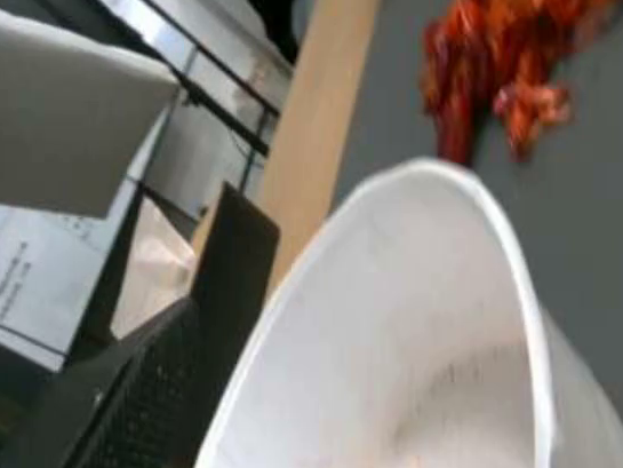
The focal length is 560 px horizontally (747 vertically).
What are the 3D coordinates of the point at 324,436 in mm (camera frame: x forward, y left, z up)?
(303, -7, -83)

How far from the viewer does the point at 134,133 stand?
104.8 centimetres

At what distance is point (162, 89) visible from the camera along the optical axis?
0.97 m

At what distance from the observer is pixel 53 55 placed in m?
0.91

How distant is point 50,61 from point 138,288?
47.2 cm

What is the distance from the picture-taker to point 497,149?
357mm

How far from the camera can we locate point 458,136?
379 millimetres

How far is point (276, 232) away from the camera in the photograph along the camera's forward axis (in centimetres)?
68.2

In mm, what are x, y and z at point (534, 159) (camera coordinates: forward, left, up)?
(328, -137, 34)

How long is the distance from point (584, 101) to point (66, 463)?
30.7 cm

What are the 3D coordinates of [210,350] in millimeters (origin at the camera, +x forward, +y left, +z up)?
(592, 104, -92)

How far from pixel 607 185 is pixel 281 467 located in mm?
209

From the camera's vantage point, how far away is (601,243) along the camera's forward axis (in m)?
0.27

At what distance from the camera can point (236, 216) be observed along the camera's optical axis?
654mm

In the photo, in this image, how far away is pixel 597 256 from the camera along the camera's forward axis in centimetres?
27.0
